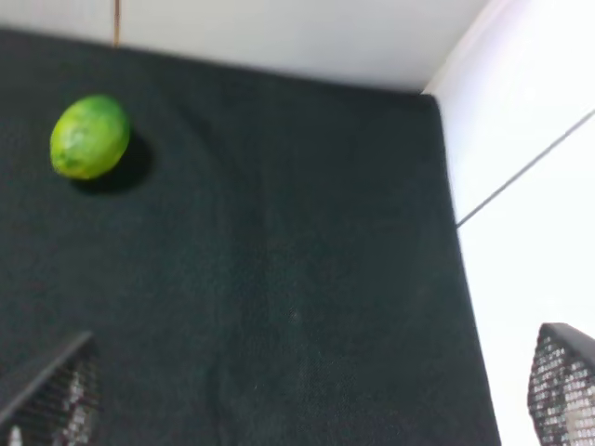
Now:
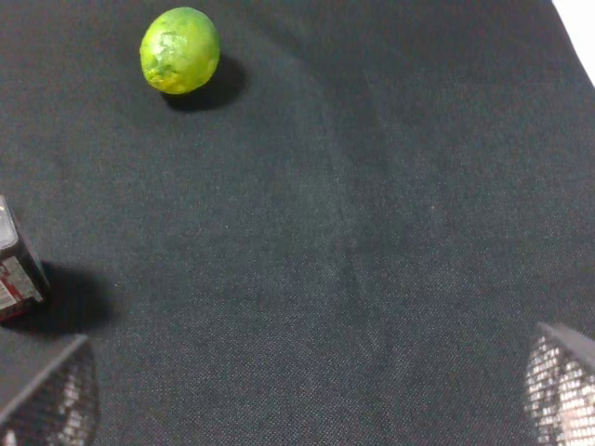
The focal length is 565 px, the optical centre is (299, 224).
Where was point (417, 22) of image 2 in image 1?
[318, 120]
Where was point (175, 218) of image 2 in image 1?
[64, 309]
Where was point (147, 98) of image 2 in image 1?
[52, 175]
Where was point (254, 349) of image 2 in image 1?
[119, 445]
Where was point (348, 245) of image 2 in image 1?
[217, 347]
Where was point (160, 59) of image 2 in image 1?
[68, 154]
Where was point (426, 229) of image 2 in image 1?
[286, 336]
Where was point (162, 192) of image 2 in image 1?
[55, 281]
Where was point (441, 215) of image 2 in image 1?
[301, 322]
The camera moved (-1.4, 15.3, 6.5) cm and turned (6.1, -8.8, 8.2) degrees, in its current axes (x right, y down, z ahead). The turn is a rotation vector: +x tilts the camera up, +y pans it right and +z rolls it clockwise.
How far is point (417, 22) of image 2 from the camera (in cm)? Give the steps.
Match in image 1: (318, 120)
Lens distortion: small
With the camera's turn undone = (318, 120) rotated by (-6.1, 8.8, -8.2) degrees = (394, 172)
Shift in y = 172 - 22 = 150 px
Pixels from centre = 172 - 224 = -52 px
Depth = (focal length * move down - pixels from centre * move ahead) / shift = (565 * 15.3 - (-52) * 6.5) / 150 = (8644.5 - (-338)) / 150 = 8982.5 / 150 = 59.9 cm
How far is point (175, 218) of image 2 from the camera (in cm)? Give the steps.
Match in image 1: (64, 309)
Lens distortion: small
With the camera's turn undone = (64, 309) rotated by (-6.1, 8.8, -8.2) degrees = (174, 392)
Shift in y = 392 - 218 = 174 px
Pixels from centre = 392 - 224 = 168 px
Depth = (focal length * move down - pixels from centre * move ahead) / shift = (565 * 15.3 - 168 * 6.5) / 174 = (8644.5 - 1092) / 174 = 7552.5 / 174 = 43.4 cm
